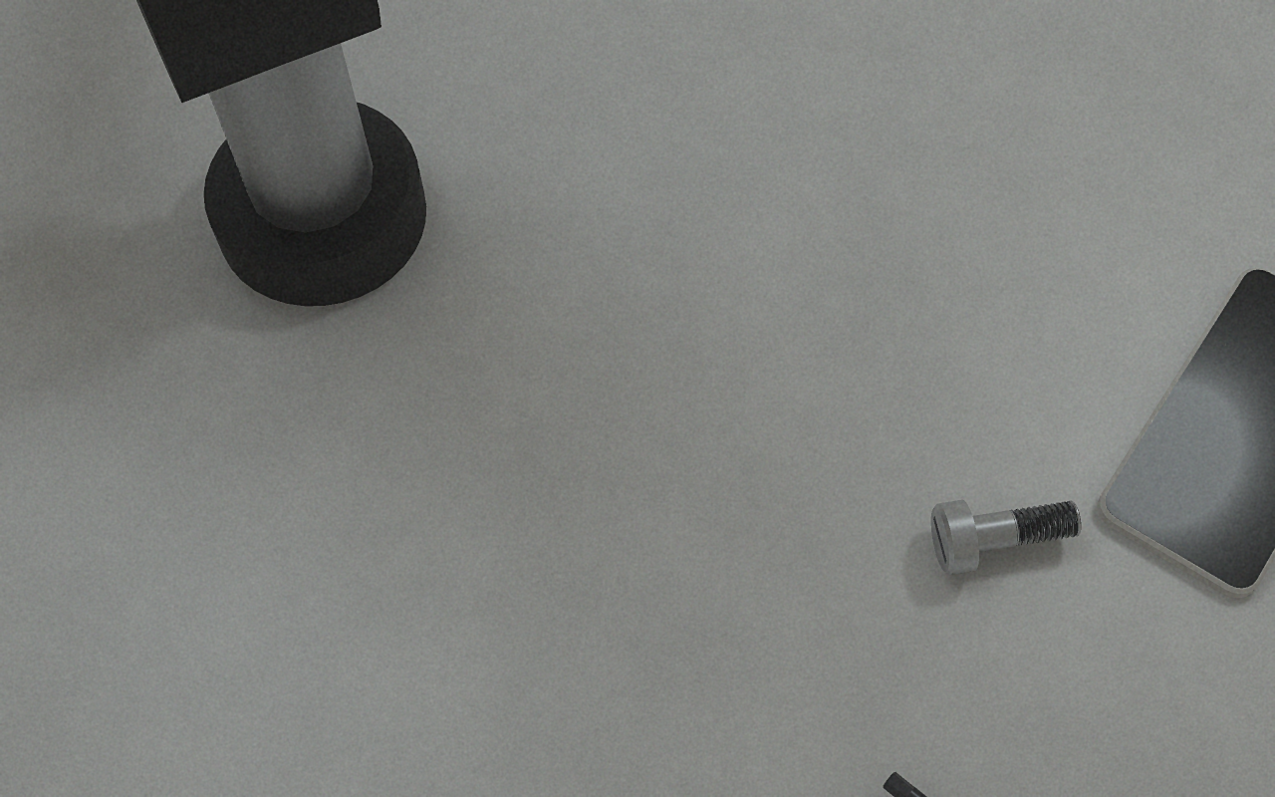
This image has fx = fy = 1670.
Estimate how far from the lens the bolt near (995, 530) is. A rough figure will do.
Estimated at 27 in.

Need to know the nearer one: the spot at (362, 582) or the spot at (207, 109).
The spot at (362, 582) is nearer.

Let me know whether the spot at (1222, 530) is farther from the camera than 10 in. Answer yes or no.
Yes

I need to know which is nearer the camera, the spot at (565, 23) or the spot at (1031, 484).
The spot at (1031, 484) is in front.

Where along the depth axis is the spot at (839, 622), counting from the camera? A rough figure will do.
Maybe 28 in.

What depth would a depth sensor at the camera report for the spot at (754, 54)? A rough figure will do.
Roughly 33 in.

